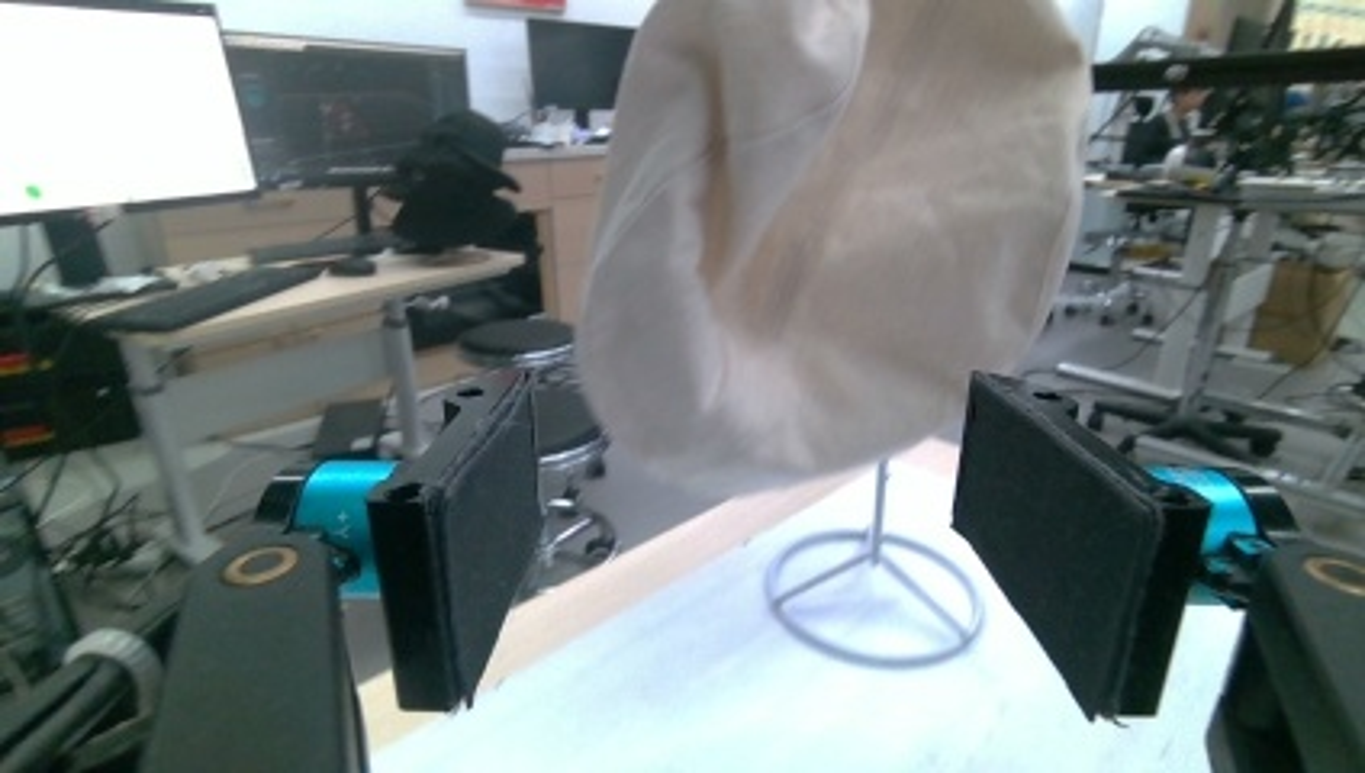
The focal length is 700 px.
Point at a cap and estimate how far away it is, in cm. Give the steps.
Position in the image: (838, 227)
Edge pixels: (593, 248), (1073, 248)
Apparent size = 1073 − 593 = 480 px
True size ≈ 17.8 cm
Distance = focal length × true size ÷ apparent size = 700 × 17.8 ÷ 480 = 26.0 cm
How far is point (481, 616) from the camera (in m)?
0.080
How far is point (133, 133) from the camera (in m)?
1.279
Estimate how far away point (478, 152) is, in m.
1.517
